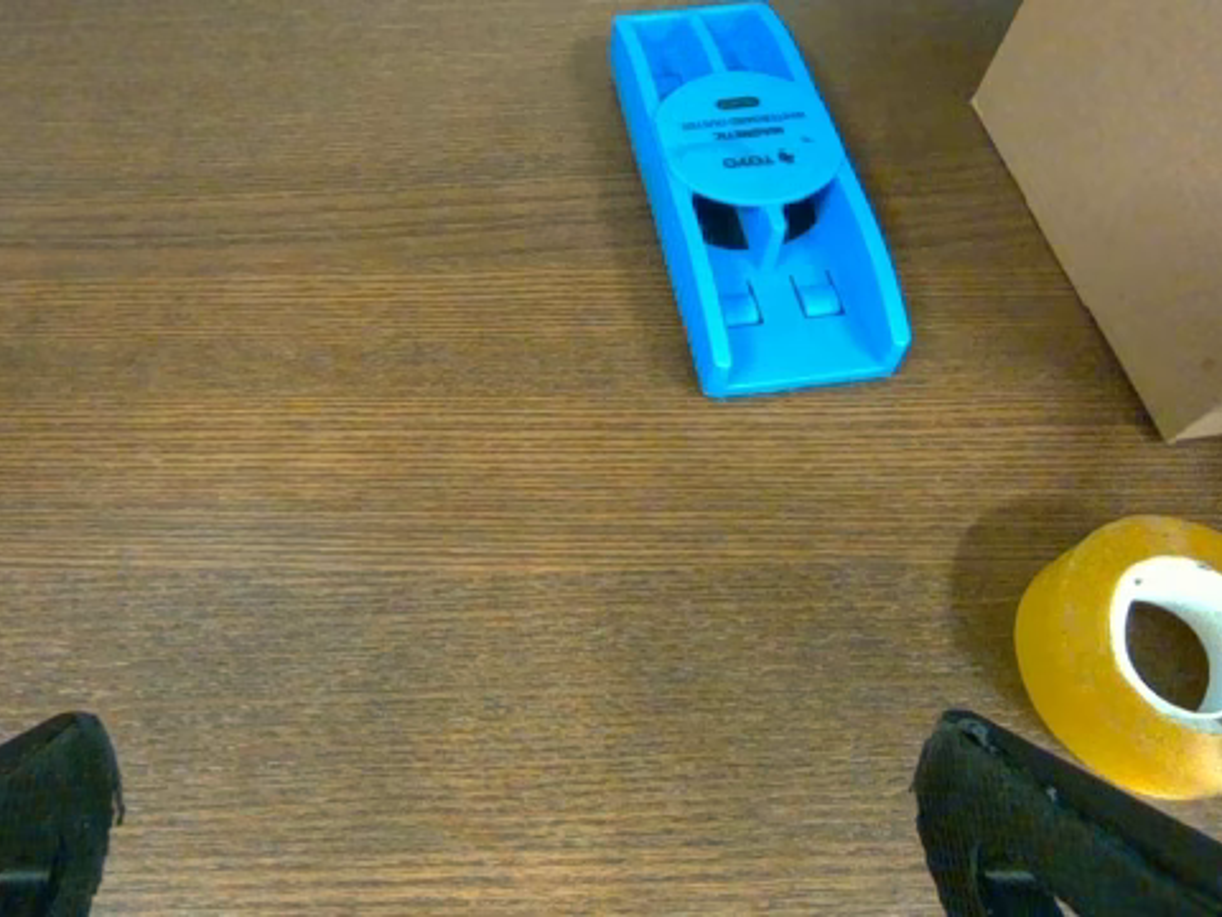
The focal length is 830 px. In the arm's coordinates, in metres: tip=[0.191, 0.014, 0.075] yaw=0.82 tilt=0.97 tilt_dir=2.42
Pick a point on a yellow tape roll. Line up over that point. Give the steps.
Yellow tape roll: at (1177, 752)
Where the gripper would land: (538, 829)
Offset right in the image ≈ 0.124 m
Offset up in the image ≈ 0.012 m
Image right, in the arm's axes = (cos(yaw), sin(yaw)) = (cos(0.82), sin(0.82)) = (0.682, 0.731)
Image up, in the arm's axes = (-sin(yaw), cos(yaw)) = (-0.731, 0.682)
Move = offset right · image right + offset up · image up = 0.124 · (0.682, 0.731) + 0.012 · (-0.731, 0.682) = (0.076, 0.099) m
Target = tip + move = (0.191, 0.014) + (0.076, 0.099) = (0.267, 0.113) m
Distance to move = √(0.076² + 0.099²) = 0.125 m
Lined up before moving (within 0.02 m)? 0.125 ≥ 0.02, so no
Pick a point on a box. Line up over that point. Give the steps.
Box: at (1154, 103)
Where the gripper would land: (538, 829)
Offset right in the image ≈ 0.150 m
Offset up in the image ≈ 0.155 m
Image right, in the arm's axes = (cos(yaw), sin(yaw)) = (cos(0.82), sin(0.82)) = (0.682, 0.731)
Image up, in the arm's axes = (-sin(yaw), cos(yaw)) = (-0.731, 0.682)
Move = offset right · image right + offset up · image up = 0.150 · (0.682, 0.731) + 0.155 · (-0.731, 0.682) = (-0.011, 0.215) m
Target = tip + move = (0.191, 0.014) + (-0.011, 0.215) = (0.180, 0.229) m
Distance to move = √((-0.011)² + 0.215²) = 0.215 m
Lined up before moving (within 0.02 m)? 0.215 ≥ 0.02, so no
